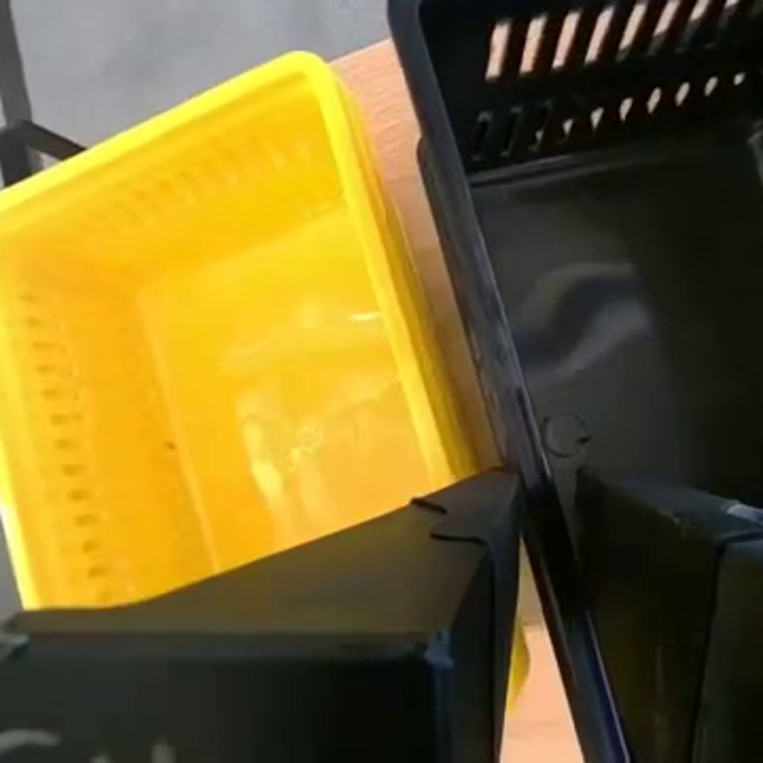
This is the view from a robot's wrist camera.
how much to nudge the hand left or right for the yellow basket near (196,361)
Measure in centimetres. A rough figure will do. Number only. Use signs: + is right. -11
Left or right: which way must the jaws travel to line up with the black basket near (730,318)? right
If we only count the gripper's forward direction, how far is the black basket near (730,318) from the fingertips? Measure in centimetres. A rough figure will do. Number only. 9
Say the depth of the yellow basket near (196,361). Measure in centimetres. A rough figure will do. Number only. 23
